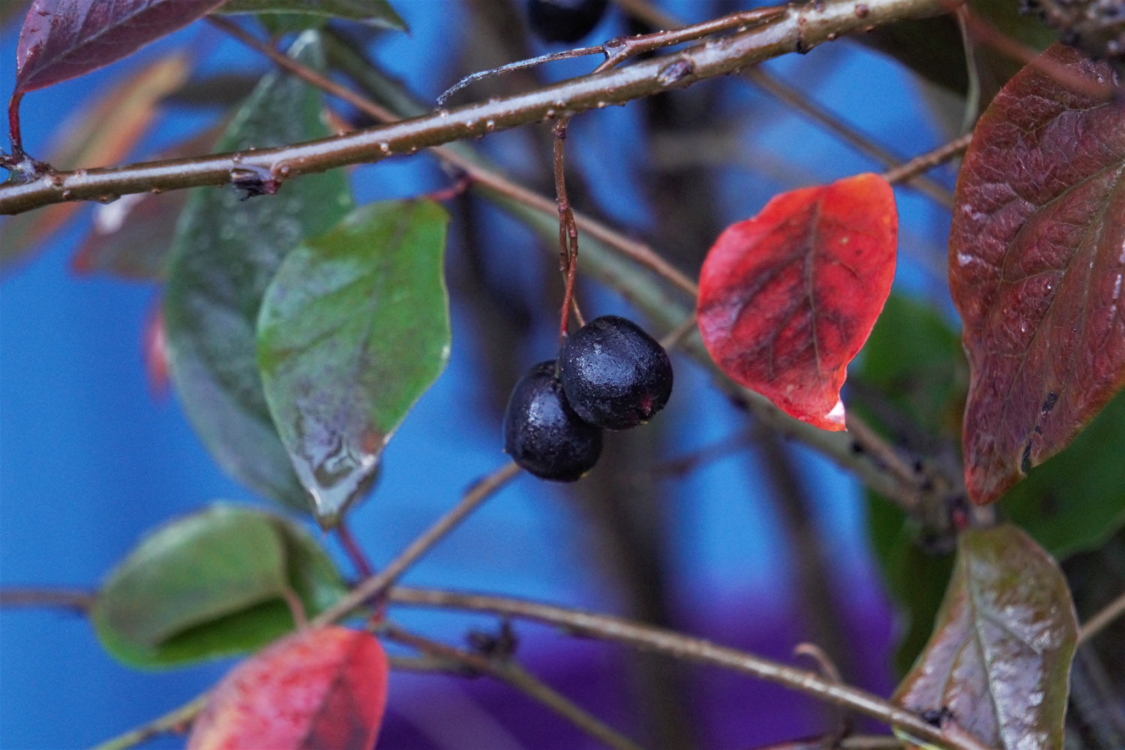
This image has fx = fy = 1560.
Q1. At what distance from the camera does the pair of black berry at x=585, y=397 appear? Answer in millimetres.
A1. 104mm

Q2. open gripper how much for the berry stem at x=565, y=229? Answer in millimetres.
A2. 1mm

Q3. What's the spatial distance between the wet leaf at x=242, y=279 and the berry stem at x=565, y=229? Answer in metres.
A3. 0.053m

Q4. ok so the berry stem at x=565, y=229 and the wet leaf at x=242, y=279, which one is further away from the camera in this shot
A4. the wet leaf

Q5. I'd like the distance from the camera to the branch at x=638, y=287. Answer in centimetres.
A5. 15.0cm

